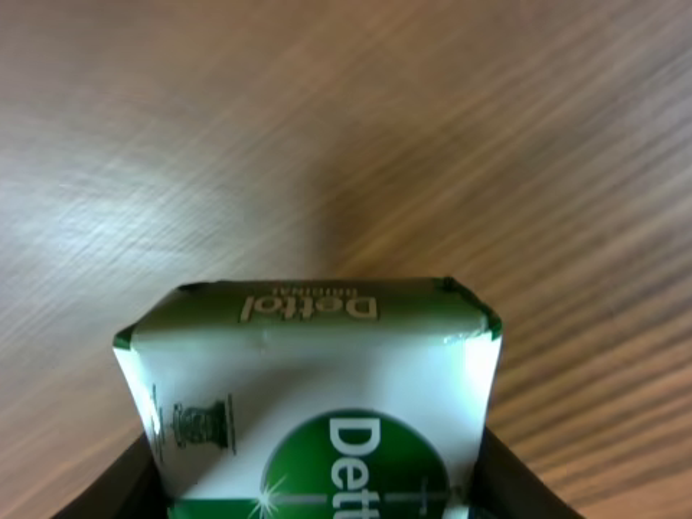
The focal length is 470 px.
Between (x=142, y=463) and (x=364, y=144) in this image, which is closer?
(x=142, y=463)

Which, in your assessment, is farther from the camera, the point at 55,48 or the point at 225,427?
the point at 55,48

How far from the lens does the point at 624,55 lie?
0.09 meters

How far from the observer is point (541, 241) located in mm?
112

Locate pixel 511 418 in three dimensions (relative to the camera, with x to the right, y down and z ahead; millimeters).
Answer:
(47, 46, 136)

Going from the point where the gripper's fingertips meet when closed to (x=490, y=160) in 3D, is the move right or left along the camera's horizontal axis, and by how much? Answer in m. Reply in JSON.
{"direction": "right", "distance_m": 0.035}

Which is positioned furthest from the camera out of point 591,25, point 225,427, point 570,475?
point 570,475

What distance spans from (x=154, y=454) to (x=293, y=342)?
1.09 inches

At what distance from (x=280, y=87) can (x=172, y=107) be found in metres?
0.03

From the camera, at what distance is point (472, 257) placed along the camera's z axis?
11.6 centimetres

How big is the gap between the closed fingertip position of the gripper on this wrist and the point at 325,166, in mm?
59

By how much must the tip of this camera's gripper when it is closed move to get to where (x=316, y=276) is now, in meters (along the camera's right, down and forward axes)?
(-0.005, -0.030, 0.029)

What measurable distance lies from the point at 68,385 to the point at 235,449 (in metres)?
0.12

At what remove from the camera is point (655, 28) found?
0.09 metres

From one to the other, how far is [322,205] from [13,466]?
0.17 m

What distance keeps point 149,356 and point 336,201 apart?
0.208 ft

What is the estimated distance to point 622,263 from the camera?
0.365 feet

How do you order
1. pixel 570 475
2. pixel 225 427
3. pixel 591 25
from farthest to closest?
pixel 570 475, pixel 591 25, pixel 225 427

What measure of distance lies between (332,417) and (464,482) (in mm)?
23

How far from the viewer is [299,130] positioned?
0.11m

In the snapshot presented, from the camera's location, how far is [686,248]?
0.11m

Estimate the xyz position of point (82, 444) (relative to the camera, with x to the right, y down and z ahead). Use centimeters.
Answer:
(-9.7, 6.8, 16.8)

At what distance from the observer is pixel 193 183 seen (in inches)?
4.62

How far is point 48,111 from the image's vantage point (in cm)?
11.4

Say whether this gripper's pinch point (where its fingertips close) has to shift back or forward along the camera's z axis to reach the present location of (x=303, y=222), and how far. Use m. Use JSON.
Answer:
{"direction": "forward", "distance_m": 0.023}

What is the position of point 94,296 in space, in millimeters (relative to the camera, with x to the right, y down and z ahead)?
(-76, 11, 138)

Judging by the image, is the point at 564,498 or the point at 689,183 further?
the point at 564,498
